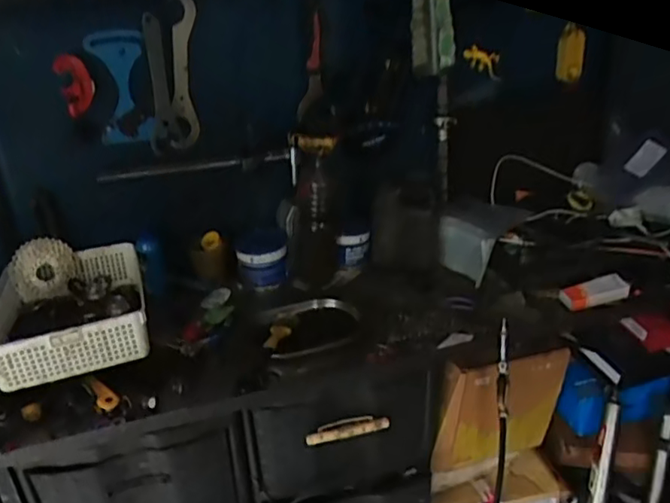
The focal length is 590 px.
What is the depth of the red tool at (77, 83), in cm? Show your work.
Opposite edges: (61, 53), (83, 114)
Real size across the view ~ 11.5 cm
Size in pixels = sqrt((83 - 61)**2 + (114 - 53)**2) = 65 px
Depth = focal length * real size / size in pixels = 590 * 11.5 / 65 = 104.4 cm
